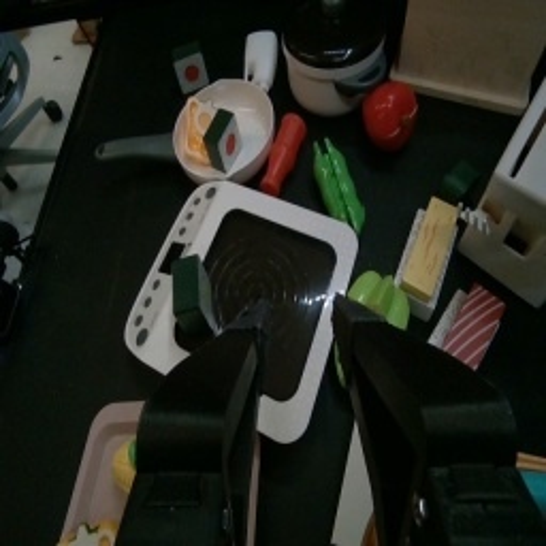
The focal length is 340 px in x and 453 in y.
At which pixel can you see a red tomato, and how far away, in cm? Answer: (387, 111), 32.5 centimetres
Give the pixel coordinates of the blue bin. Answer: I don't see the blue bin anywhere in the frame.
